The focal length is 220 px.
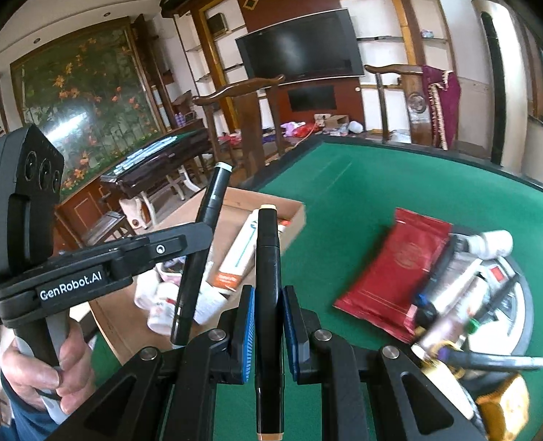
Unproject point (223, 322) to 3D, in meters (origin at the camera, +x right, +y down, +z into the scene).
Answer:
(-0.020, 0.043, 0.087)

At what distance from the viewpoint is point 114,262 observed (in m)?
0.093

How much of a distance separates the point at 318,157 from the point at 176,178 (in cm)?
198.2

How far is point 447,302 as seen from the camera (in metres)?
0.145

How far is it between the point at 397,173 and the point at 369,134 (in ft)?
5.742

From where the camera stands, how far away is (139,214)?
1.962m

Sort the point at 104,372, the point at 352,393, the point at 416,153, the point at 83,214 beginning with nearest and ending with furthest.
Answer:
the point at 352,393 < the point at 104,372 < the point at 416,153 < the point at 83,214

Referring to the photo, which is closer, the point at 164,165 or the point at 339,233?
the point at 339,233

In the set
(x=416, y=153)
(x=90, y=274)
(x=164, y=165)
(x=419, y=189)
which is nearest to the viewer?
(x=90, y=274)

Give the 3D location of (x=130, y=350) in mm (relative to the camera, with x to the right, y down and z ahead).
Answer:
(-169, 154, 196)

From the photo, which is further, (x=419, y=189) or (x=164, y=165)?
(x=164, y=165)

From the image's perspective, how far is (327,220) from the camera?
33.2cm

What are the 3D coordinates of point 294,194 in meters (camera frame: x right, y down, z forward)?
(0.043, -0.050, 0.418)

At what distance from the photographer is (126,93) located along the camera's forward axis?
2.138 metres

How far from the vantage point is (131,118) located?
230.1 centimetres

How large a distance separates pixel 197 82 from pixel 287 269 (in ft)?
9.946

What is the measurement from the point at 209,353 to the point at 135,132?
3.174m

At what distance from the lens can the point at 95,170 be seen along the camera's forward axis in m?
2.061

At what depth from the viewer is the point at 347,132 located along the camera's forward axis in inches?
76.06

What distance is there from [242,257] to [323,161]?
348mm

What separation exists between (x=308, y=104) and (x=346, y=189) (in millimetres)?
2066

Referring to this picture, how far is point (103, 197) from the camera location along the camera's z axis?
6.031 feet

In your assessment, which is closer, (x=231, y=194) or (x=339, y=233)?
(x=339, y=233)
